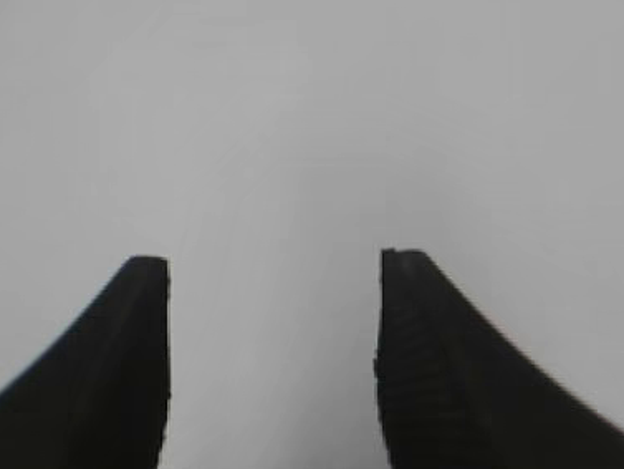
How much farther into the scene does the spot at pixel x=164, y=121 lie than the spot at pixel x=83, y=365 (cm)? -> about 33.9 cm
The spot at pixel x=217, y=173 is it farther from camera than the spot at pixel x=363, y=439? Write 1 for yes and 0 for no. -> 1
Can you measure the spot at pixel x=83, y=365 to the spot at pixel x=363, y=439 (cm)? -> about 27.9 cm
From this vantage point, how far off is the spot at pixel x=270, y=227 (cm)? -> about 40.0 cm
Would you say the spot at pixel x=517, y=279 sits under 20 cm away from the camera? Write 1 for yes and 0 for no. -> 0
